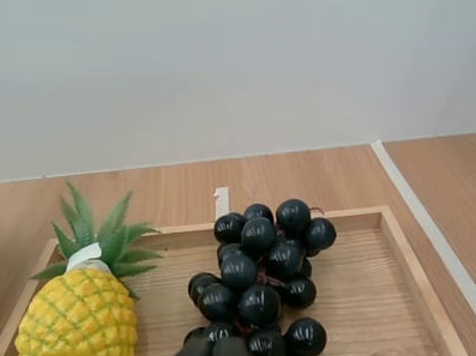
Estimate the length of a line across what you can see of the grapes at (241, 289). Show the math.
Real size ≈ 7.7 cm
Edges: (188, 285), (316, 296)
Size in the image = √((316 - 188)² + (296 - 285)²) = 128 px
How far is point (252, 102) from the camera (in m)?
0.457
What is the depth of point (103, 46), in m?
0.413
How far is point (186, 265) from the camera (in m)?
0.340
